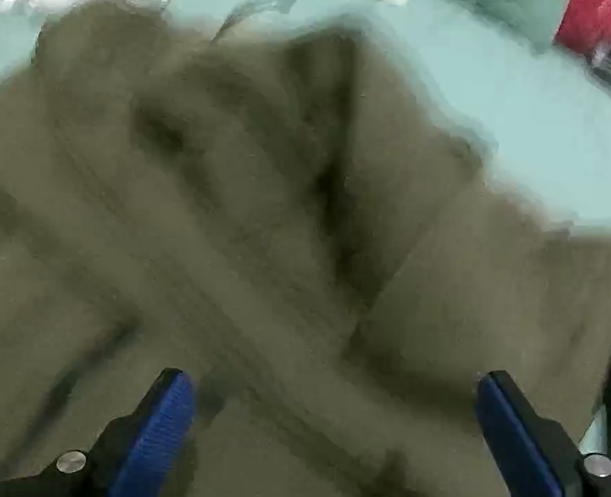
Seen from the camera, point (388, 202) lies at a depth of 23.3 centimeters.
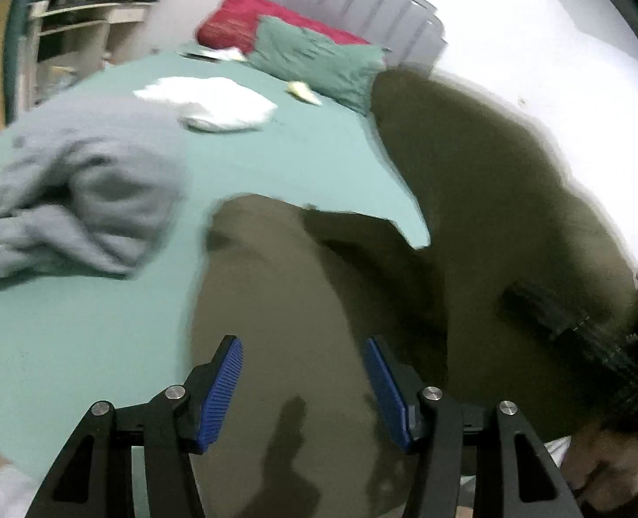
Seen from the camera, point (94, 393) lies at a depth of 13.9 centimeters.
